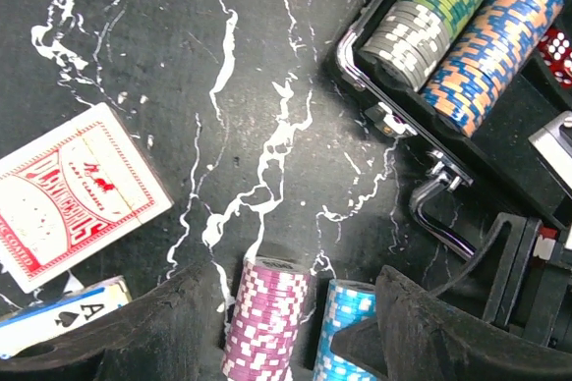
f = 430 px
distance, fingertips to the red deck located at (61, 195) - 15 centimetres
fingertip-to-blue deck located at (36, 323) lateral offset - 14 centimetres left
gripper advance to level with the blue deck located at (36, 323) - 2 centimetres
